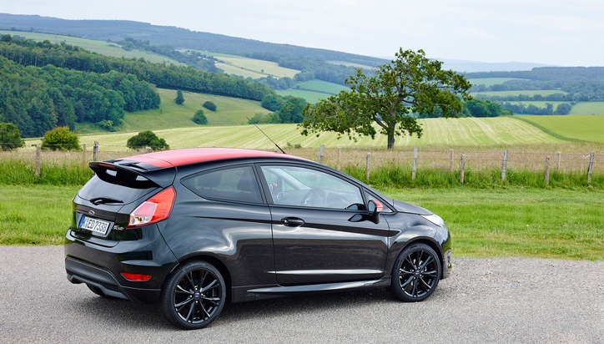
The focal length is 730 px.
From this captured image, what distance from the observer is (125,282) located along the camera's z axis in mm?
6074

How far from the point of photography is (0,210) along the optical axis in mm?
14508

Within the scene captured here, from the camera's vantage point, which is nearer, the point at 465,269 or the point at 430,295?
the point at 430,295

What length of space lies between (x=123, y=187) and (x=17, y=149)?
20516 mm

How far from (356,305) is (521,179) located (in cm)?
1856

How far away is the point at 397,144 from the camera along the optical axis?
71.8 m

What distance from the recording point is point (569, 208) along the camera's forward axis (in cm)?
1817

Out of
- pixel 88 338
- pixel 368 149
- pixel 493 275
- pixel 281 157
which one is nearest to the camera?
pixel 88 338

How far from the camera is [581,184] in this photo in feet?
81.1

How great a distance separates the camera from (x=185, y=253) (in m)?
6.10

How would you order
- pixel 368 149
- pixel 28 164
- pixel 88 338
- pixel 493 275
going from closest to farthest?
pixel 88 338 < pixel 493 275 < pixel 28 164 < pixel 368 149

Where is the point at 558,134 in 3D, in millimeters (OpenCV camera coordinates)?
(28162, -4075, 79938)

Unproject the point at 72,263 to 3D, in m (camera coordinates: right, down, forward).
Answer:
(-2.09, 0.83, 6.63)

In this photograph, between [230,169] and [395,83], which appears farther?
[395,83]

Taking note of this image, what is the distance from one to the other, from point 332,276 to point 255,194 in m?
1.17

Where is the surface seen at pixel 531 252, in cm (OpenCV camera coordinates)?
(352, 124, 1120)

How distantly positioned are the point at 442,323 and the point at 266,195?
200 centimetres

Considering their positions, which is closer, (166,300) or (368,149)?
(166,300)

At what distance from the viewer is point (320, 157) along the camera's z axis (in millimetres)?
25531

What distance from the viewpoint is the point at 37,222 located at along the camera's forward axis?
12.9 m

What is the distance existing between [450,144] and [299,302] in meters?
57.6

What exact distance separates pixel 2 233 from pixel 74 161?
39.0ft

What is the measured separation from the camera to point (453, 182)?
24156mm
